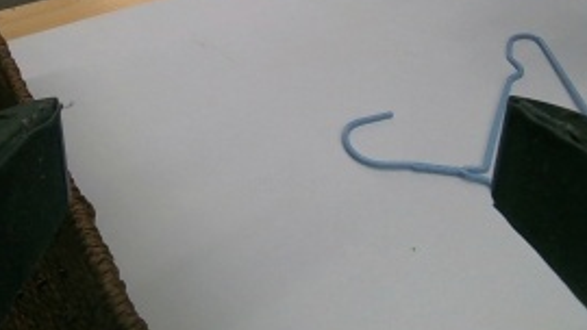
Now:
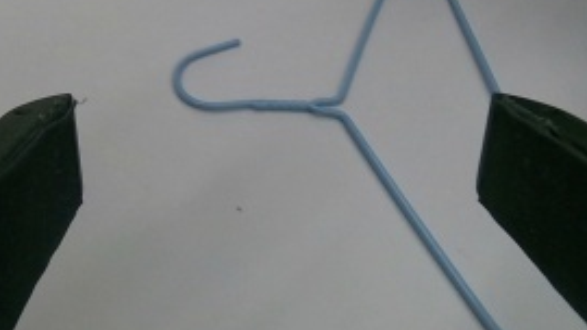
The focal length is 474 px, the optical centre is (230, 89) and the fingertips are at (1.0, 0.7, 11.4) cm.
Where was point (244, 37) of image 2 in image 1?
[395, 111]
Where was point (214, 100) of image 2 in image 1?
[379, 159]
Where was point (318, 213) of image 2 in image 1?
[481, 260]
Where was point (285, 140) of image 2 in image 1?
[444, 197]
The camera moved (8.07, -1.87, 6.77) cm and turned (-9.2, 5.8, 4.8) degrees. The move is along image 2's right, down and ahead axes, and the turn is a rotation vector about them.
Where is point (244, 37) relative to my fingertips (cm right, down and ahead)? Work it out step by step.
In image 1: (395, 111)
Lens distortion: small
Without the rotation = (395, 111) rotated by (9.2, -5.8, -4.8) degrees = (342, 23)
Disparity in x = 342 - 244 = 98 px
Pixels from centre = 342 - 230 = 112 px
Depth = (focal length × move right - pixels from centre × move ahead) / disparity = (474 × 8.07 - 112 × 6.77) / 98 = (3825.18 - 758.24) / 98 = 3066.94 / 98 = 31.3 cm
Right of the camera = (x - centre x) × depth / focal length = (244 - 230) × 31.3 / 474 = 0.9 cm
Down from the camera = (y - centre y) × depth / focal length = (37 - 89) × 31.3 / 474 = -3.4 cm
From the fingertips = (right, down, depth) - fingertips = (0.9, -3.4, 31.3) - (1.0, 0.7, 11.4) = (-0.1, -4.1, 19.9) cm
Is that point where the fingertips would close? no
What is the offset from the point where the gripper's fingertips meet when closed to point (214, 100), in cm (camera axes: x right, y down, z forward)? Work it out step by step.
In image 1: (379, 159)
Lens distortion: small
Without the rotation = (379, 159) rotated by (9.2, -5.8, -4.8) degrees = (329, 71)
Disparity in x = 329 - 214 = 115 px
Pixels from centre = 329 - 230 = 99 px
Depth = (focal length × move right - pixels from centre × move ahead) / disparity = (474 × 8.07 - 99 × 6.77) / 115 = (3825.18 - 670.23) / 115 = 3154.95 / 115 = 27.4 cm
Right of the camera = (x - centre x) × depth / focal length = (214 - 230) × 27.4 / 474 = -0.9 cm
Down from the camera = (y - centre y) × depth / focal length = (100 - 89) × 27.4 / 474 = 0.6 cm
From the fingertips = (right, down, depth) - fingertips = (-0.9, 0.6, 27.4) - (1.0, 0.7, 11.4) = (-1.9, -0.1, 16.0) cm
Is that point where the fingertips would close? no
